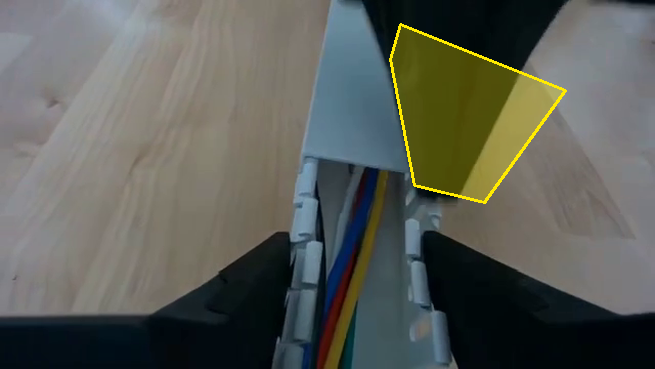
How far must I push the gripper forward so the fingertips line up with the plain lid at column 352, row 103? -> I'd say 3.2 cm.
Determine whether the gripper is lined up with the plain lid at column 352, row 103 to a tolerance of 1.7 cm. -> nope
